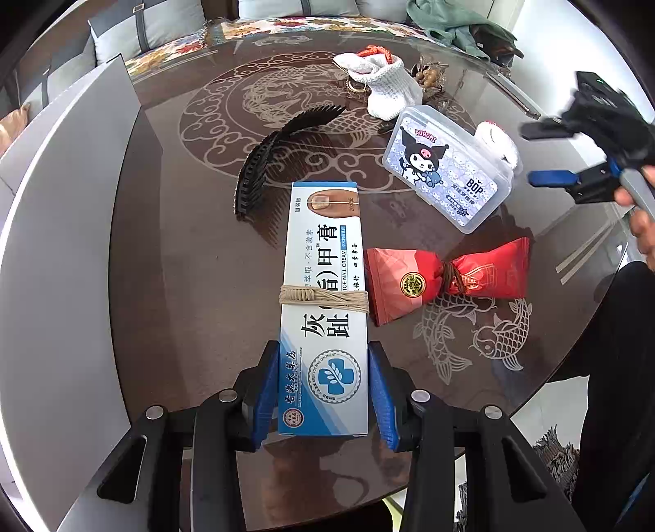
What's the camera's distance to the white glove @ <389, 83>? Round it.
Around 17 centimetres.
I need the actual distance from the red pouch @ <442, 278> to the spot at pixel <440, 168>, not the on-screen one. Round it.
Around 8 centimetres.
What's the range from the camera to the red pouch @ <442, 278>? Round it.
Around 13 centimetres.
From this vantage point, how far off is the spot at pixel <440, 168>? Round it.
Around 15 centimetres.
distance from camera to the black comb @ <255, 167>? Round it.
Around 15 centimetres.
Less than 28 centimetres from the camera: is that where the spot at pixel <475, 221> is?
Yep.
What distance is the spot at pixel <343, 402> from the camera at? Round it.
Around 10 centimetres.
